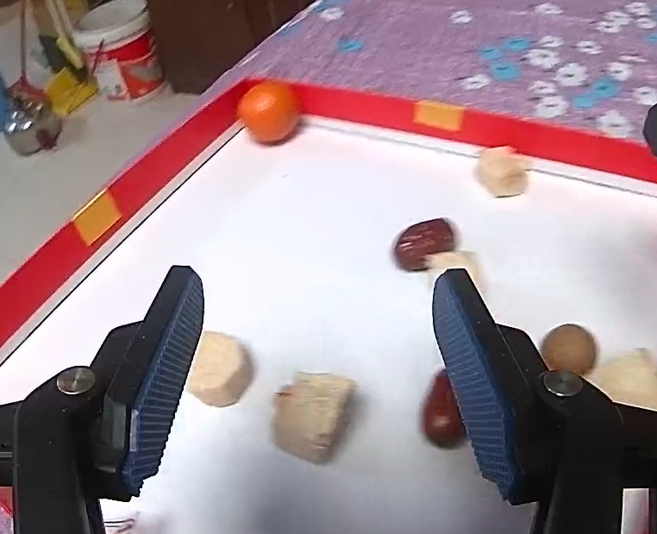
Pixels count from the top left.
1. Please report the distance between the lens and the pale cut fruit chunk at (312, 415).
~15.6 cm
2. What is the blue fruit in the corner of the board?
The fruit there is orange, not blue.
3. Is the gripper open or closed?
It is open.
4. Range to the point at (394, 445)?
~17.5 cm
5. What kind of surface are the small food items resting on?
A flat white surface.
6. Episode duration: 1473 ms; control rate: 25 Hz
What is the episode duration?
The episode duration is 1473 ms.
7. Say the depth of the red-rimmed white tray at (167, 186).
~27.7 cm
